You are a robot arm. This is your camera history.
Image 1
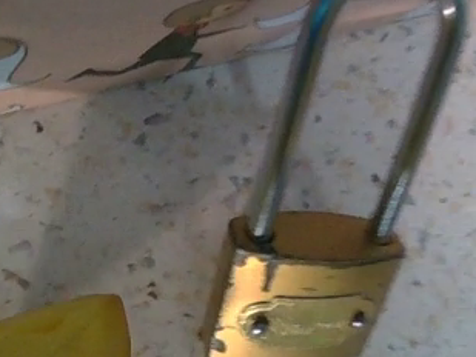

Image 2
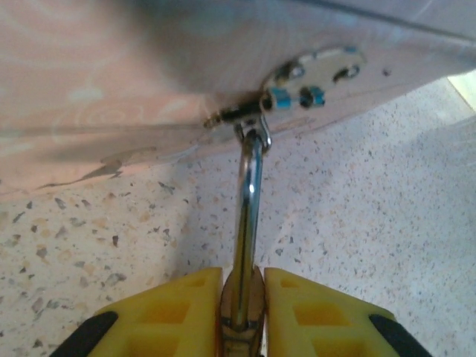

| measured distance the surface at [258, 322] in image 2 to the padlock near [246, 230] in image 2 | 26 mm |
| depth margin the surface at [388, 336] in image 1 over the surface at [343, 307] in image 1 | 22 mm |
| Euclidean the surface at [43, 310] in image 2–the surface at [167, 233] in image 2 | 42 mm |
